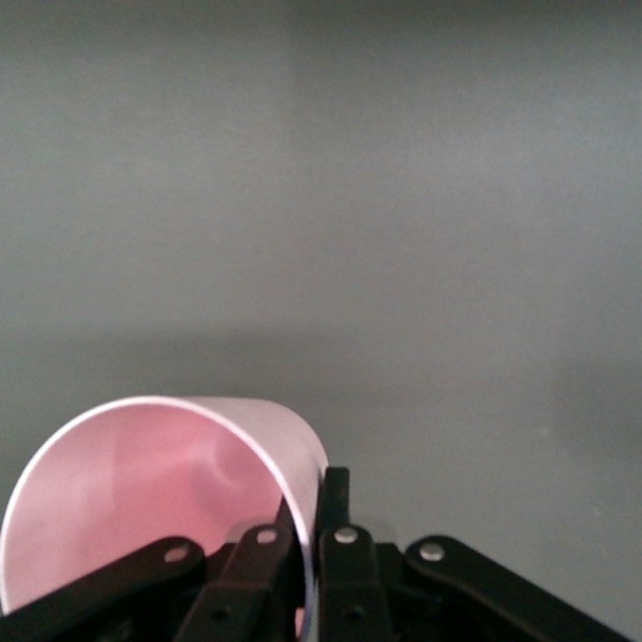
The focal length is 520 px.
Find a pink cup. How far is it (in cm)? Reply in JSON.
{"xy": [158, 502], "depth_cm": 20.6}
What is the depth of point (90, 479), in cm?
17.2
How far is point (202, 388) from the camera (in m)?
0.43
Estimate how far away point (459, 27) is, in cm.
36.7
